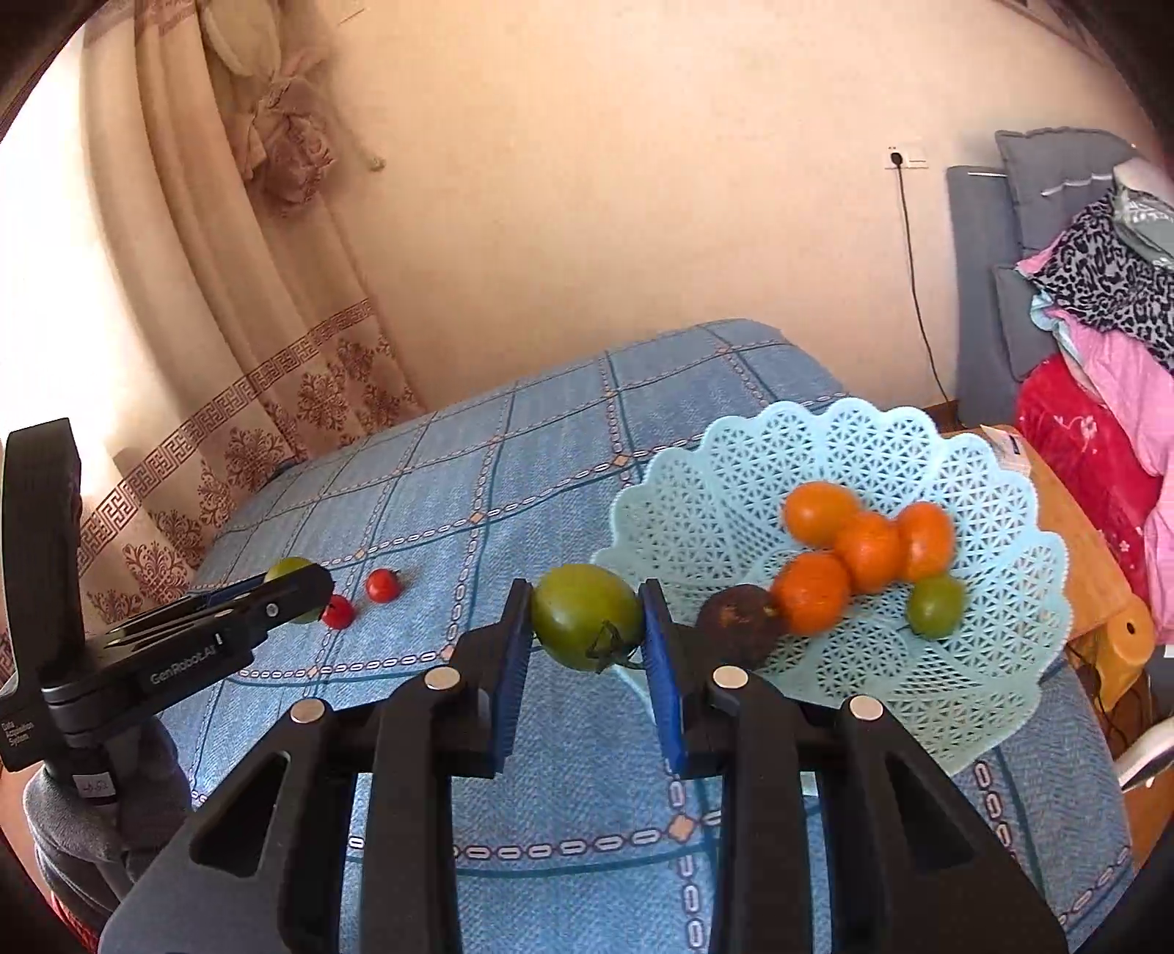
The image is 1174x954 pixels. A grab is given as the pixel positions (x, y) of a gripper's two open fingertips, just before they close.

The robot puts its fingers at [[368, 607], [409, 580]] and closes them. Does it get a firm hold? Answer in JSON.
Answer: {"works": true}

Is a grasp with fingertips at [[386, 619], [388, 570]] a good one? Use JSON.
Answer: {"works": true}

